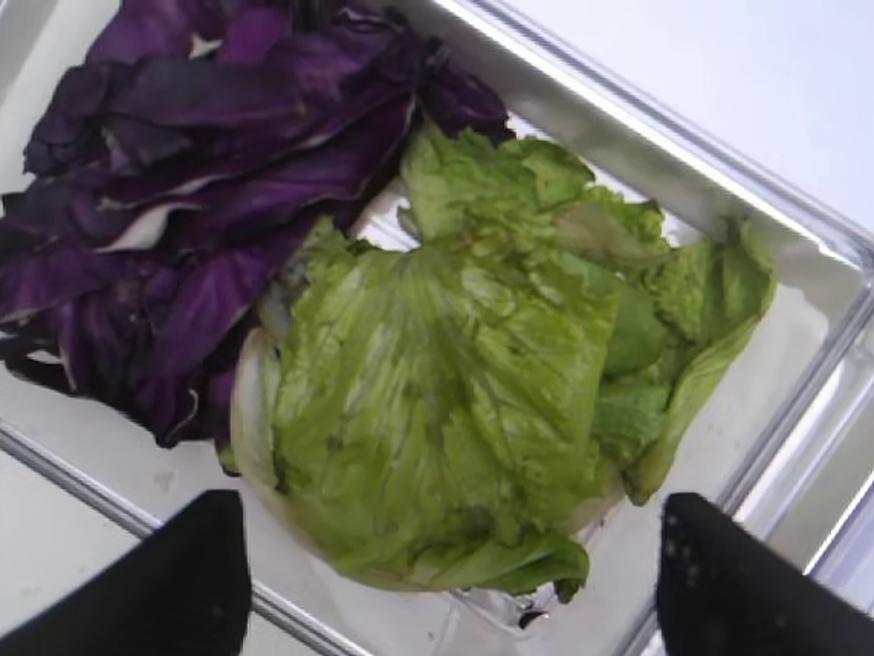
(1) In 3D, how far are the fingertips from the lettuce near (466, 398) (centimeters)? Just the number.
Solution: 6.3
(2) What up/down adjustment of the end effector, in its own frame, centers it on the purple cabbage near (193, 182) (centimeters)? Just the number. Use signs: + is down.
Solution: -4.5
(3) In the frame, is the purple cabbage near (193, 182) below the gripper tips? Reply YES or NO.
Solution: NO.
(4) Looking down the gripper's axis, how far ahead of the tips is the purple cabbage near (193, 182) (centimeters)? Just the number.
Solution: 8.0
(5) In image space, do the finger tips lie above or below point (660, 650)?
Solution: Above.
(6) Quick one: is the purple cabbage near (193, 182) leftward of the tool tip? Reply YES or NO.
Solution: YES.
